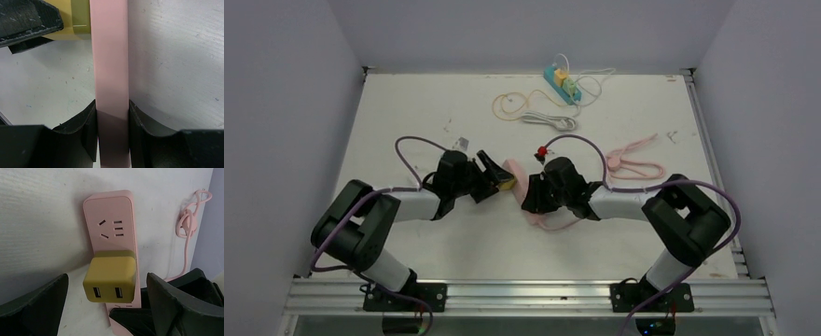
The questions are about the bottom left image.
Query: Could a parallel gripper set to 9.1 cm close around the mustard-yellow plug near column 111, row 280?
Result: yes
